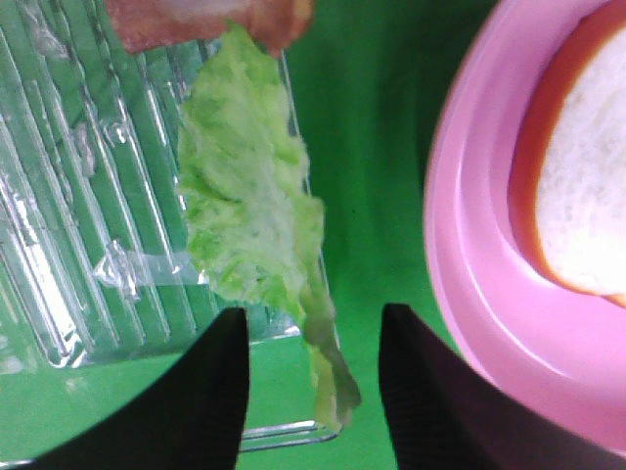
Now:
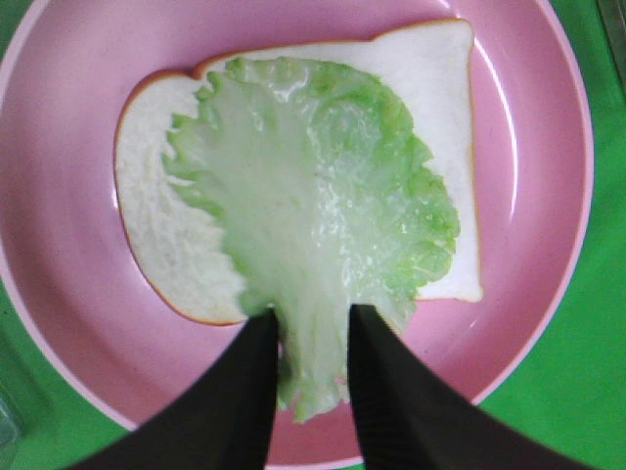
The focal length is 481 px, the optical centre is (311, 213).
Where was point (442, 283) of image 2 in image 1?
out of view
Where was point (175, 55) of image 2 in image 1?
out of view
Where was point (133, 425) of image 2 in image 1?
[477, 362]
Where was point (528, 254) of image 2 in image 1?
out of view
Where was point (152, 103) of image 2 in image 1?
out of view
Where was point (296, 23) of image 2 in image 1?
out of view
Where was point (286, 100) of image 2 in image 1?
out of view
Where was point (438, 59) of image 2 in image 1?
out of view
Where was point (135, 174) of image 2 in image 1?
[586, 114]
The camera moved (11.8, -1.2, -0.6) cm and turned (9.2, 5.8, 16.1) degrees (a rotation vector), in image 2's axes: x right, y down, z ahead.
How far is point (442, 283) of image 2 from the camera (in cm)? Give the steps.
Match in image 1: out of view, so can't triangulate
Estimated depth ≈ 18.9 cm
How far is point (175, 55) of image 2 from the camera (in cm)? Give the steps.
Match in image 1: out of view, so can't triangulate
Estimated depth ≈ 17.3 cm
